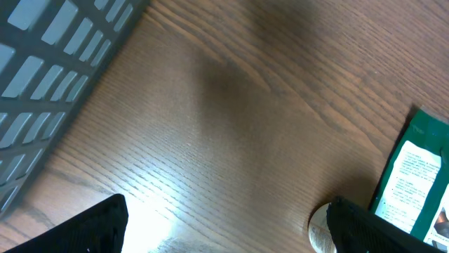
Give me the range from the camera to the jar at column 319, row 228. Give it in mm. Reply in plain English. 250 mm or so.
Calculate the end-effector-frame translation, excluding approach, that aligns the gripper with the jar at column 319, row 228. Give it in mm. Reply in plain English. About 103 mm to the right and 139 mm down.
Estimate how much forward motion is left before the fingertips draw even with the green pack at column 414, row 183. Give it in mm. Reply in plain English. Roughly 140 mm ahead of the tips.
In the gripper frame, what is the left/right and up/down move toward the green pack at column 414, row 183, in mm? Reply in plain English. The sideways and vertical offset from the gripper's axis to the green pack at column 414, row 183 is 223 mm to the right and 106 mm down.
